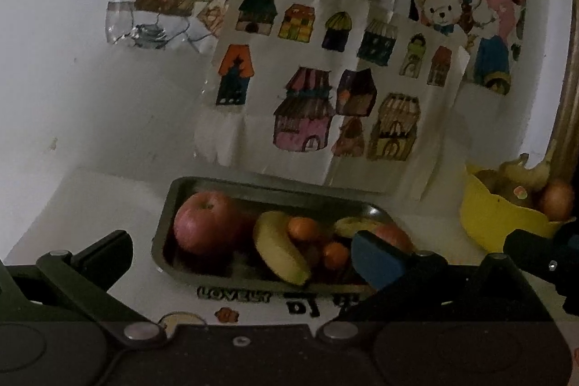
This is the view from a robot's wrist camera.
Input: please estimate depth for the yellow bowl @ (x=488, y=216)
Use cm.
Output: 38.3 centimeters
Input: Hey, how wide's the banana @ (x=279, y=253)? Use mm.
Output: 33 millimeters
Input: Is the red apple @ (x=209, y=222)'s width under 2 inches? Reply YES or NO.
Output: NO
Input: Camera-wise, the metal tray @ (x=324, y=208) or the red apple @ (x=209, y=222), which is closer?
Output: the red apple
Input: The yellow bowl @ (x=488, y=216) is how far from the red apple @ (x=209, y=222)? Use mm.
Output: 386 millimeters
